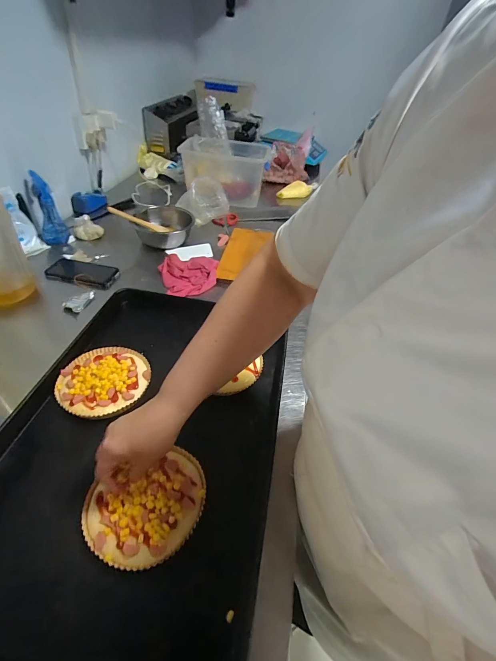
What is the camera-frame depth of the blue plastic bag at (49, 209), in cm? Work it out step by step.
Edge pixels: (28, 170), (63, 245)
True size across the line of sight ≈ 22.2 cm
Size in pixels = √((63 − 28)² + (245 − 170)²) = 83 px
Focal length ≈ 320 px
Distance = focal length × true size / size in pixels = 320 × 22.2 / 83 = 85.6 cm
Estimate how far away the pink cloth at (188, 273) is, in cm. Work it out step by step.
Edge pixels: (158, 269), (217, 269)
True size across the line of sight ≈ 15.0 cm
Size in pixels = 217 − 158 = 59 px
Distance = focal length × true size / size in pixels = 320 × 15.0 / 59 = 81.4 cm
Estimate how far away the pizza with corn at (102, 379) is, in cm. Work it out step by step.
Edge pixels: (55, 383), (149, 382)
True size across the line of sight ≈ 16.2 cm
Size in pixels = √((149 − 55)² + (383 − 382)²) = 94 px
Distance = focal length × true size / size in pixels = 320 × 16.2 / 94 = 55.1 cm
